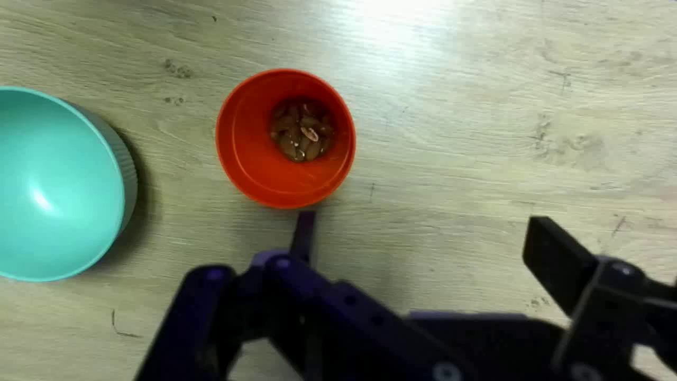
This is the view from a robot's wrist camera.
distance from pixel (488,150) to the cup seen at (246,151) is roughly 21.7 cm
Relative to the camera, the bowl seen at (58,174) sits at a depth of 34.5 cm.
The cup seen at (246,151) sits 27.0 cm from the camera.
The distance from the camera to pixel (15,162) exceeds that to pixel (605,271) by 21.9 cm.
